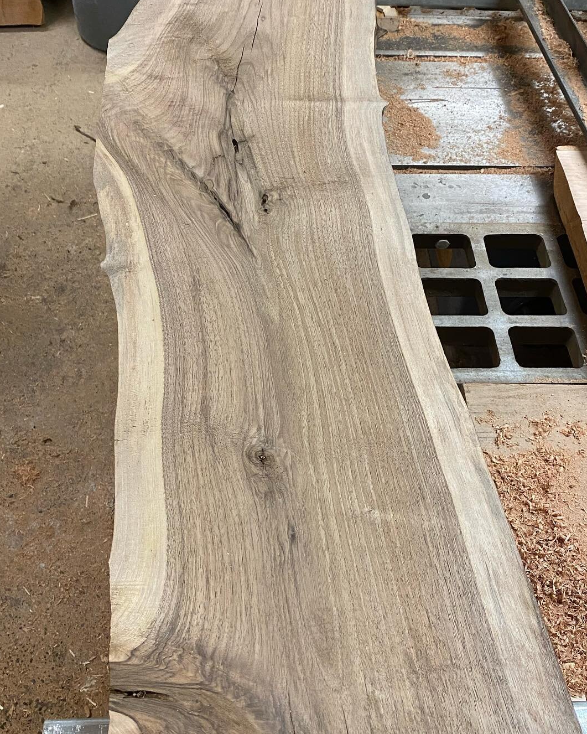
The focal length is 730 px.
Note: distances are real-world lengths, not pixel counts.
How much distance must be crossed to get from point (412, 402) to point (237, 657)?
34 centimetres

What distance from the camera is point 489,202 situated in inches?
46.9

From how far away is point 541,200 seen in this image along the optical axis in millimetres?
1212

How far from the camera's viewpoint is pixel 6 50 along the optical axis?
314 cm

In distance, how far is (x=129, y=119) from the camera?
3.85 feet

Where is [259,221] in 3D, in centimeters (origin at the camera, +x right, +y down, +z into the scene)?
(-5, -21, 103)

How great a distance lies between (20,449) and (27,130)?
144 cm

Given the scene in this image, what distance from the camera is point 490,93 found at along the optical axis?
140 cm

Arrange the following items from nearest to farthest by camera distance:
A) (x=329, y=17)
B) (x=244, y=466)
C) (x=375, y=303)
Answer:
(x=244, y=466) < (x=375, y=303) < (x=329, y=17)

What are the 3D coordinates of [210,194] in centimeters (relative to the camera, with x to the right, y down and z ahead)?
(-12, -25, 107)

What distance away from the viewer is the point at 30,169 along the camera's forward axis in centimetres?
269

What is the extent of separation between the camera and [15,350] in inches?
87.0

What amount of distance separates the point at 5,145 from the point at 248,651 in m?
2.60

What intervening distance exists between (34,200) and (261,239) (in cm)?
187

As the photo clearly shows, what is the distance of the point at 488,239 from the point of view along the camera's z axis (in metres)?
1.18

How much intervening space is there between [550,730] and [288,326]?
509 millimetres

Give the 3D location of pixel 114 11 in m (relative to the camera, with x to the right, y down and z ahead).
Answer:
(-0.74, -1.47, 2.97)

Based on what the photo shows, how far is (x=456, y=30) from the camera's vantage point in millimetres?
1542

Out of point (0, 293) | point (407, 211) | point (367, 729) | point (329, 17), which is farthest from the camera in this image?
point (0, 293)

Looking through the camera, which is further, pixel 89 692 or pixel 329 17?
pixel 89 692

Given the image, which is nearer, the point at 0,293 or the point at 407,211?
the point at 407,211

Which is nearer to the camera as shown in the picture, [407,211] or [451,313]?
[407,211]

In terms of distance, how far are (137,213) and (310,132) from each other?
0.33m
